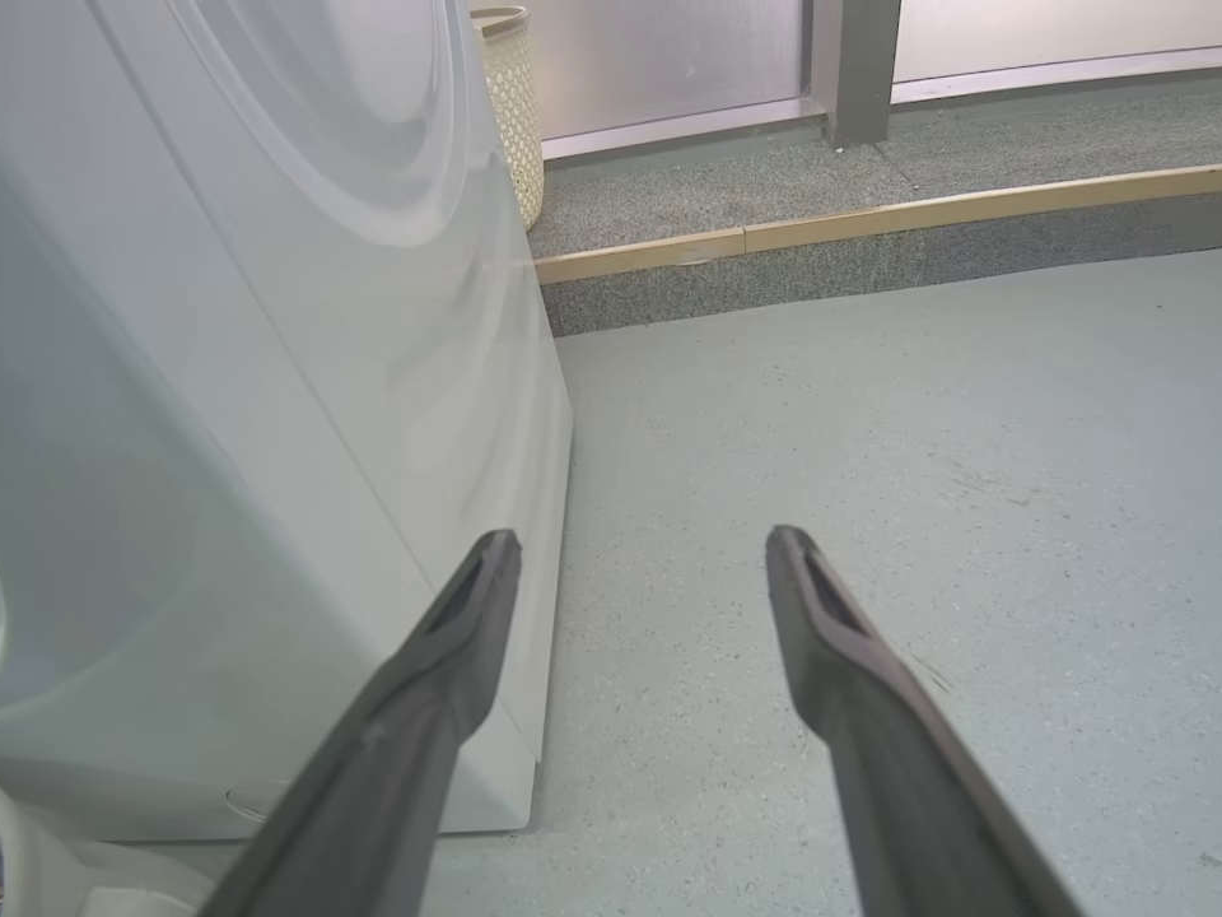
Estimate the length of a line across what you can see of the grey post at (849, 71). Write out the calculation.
Real span ≈ 13.2 cm
Edges: (808, 71), (892, 73)
Span in the image = √((892 − 808)² + (73 − 71)²) = 84 px
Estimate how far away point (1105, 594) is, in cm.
51.5
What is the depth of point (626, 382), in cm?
81.9
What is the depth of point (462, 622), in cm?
8.6
